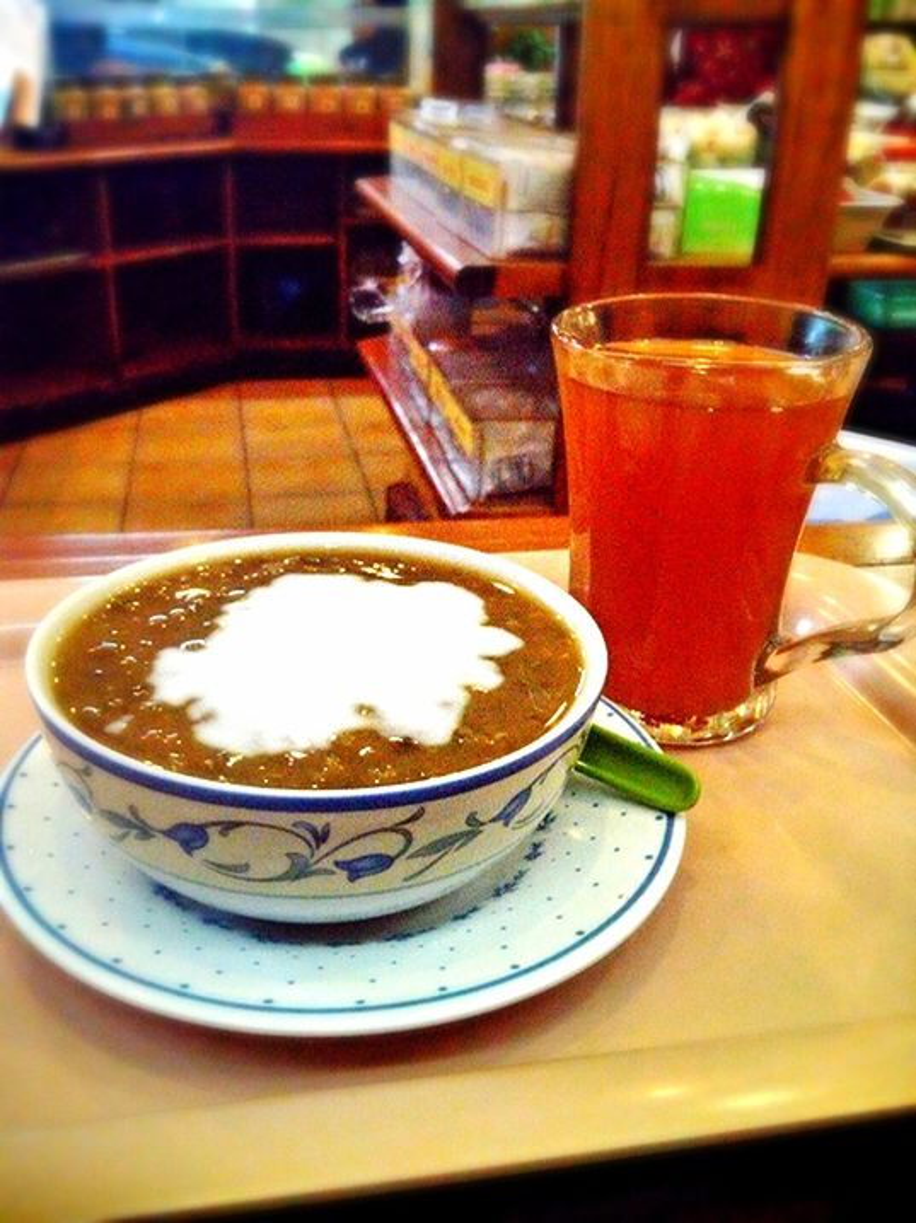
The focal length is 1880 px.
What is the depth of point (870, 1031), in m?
0.403
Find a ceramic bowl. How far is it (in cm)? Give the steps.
Position in the image: (318, 824)
Endpoints: (67, 783), (568, 773)
Size in pixels = √((568 - 67)² + (783 - 773)²) = 501 px
True size ≈ 10.7 cm
Depth = focal length · true size / size in pixels = 1880 · 10.7 / 501 = 40.2 cm
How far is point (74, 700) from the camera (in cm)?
43.2
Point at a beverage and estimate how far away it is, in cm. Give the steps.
Position in the image: (691, 514)
Endpoints: (664, 718), (712, 343)
Size in pixels = √((712 - 664)² + (718 - 343)²) = 378 px
True size ≈ 10.5 cm
Depth = focal length · true size / size in pixels = 1880 · 10.5 / 378 = 52.2 cm
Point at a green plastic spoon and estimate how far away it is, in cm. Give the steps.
Position in the image: (638, 771)
Endpoints: (584, 747), (696, 799)
Size in pixels = √((696 - 584)² + (799 - 747)²) = 123 px
True size ≈ 3.1 cm
Depth = focal length · true size / size in pixels = 1880 · 3.1 / 123 = 47.4 cm
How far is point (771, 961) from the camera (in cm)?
42.9
